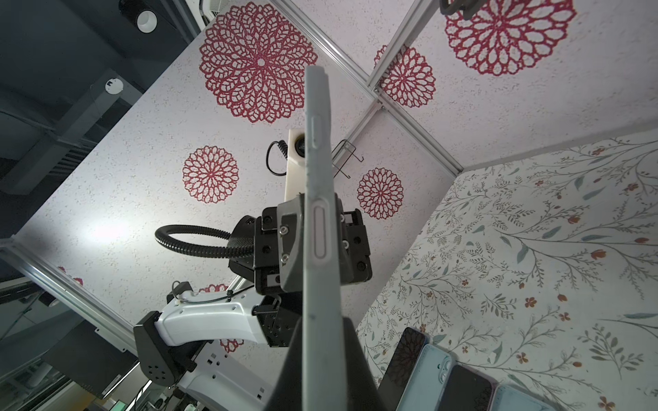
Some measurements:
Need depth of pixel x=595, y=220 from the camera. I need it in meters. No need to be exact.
about 0.35 m
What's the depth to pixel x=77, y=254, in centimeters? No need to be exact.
about 67 cm
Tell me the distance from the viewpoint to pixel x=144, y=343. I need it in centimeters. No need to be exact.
about 35 cm
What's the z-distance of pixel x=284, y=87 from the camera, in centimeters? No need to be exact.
about 78 cm
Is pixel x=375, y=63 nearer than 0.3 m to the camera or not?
no
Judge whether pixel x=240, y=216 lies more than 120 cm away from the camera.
no
